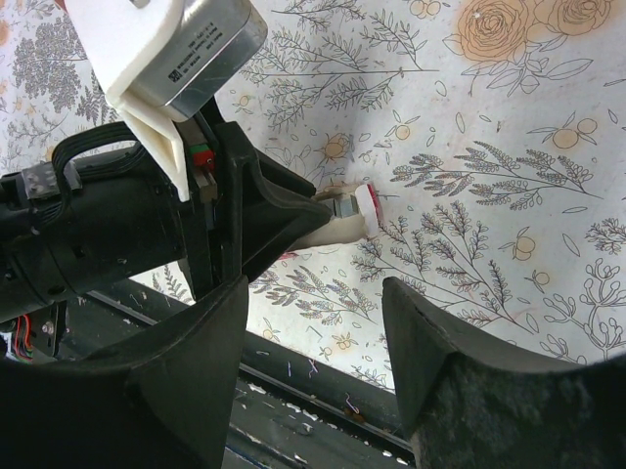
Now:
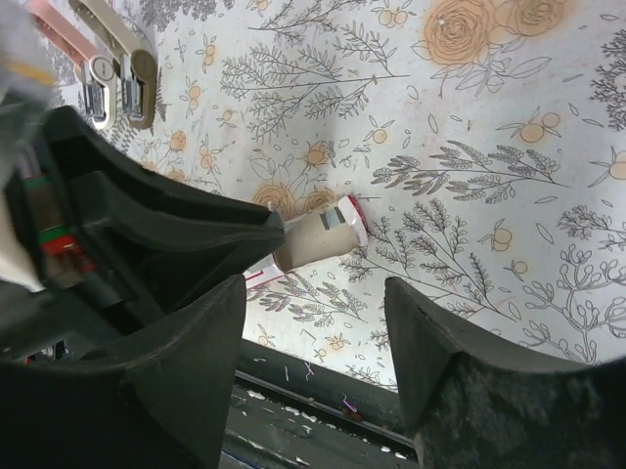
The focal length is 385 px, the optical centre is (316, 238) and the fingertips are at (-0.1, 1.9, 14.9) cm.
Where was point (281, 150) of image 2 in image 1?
[298, 140]
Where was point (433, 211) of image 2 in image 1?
[454, 214]
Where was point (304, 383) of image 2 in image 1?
[307, 380]
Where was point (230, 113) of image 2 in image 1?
[247, 99]
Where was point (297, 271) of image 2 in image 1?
[307, 266]
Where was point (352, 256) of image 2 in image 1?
[365, 255]
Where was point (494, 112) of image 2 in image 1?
[526, 114]
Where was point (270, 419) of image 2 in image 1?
[270, 414]
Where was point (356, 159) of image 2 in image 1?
[376, 155]
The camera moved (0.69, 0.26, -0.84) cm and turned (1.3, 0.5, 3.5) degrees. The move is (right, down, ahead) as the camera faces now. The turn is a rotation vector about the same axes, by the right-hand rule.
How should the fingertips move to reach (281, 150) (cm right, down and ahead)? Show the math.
Same point in image 1: (298, 140)
Lens distortion: small
With the camera's turn undone = (298, 140) rotated by (-1.3, -0.5, -3.5) degrees = (289, 151)
Shift in x = 289 - 281 = 8 px, too small to triangulate
Depth by eye ~ 28.9 cm
Right of the camera = (x - centre x) * depth / focal length = (281 - 316) * 28.9 / 385 = -2.6 cm
Down from the camera = (y - centre y) * depth / focal length = (150 - 238) * 28.9 / 385 = -6.6 cm
Offset = (right, down, depth) - fingertips = (-2.6, -6.6, 28.9) - (-0.1, 1.9, 14.9) = (-2.5, -8.5, 14.0) cm
Between the fingers? no
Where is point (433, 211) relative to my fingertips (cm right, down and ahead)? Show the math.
Same point in image 1: (454, 214)
Lens distortion: small
With the camera's turn undone = (454, 214) rotated by (-1.3, -0.5, -3.5) degrees = (449, 215)
Shift in x = 449 - 433 = 16 px
Pixels from centre = 449 - 316 = 133 px
Depth = (focal length * move right - pixels from centre * move ahead) / shift = (385 * 0.69 - 133 * (-0.84)) / 16 = (265.65 - (-111.72)) / 16 = 377.37 / 16 = 23.6 cm
Right of the camera = (x - centre x) * depth / focal length = (433 - 316) * 23.6 / 385 = 7.2 cm
Down from the camera = (y - centre y) * depth / focal length = (211 - 238) * 23.6 / 385 = -1.7 cm
Offset = (right, down, depth) - fingertips = (7.2, -1.7, 23.6) - (-0.1, 1.9, 14.9) = (7.3, -3.6, 8.7) cm
Between the fingers? no
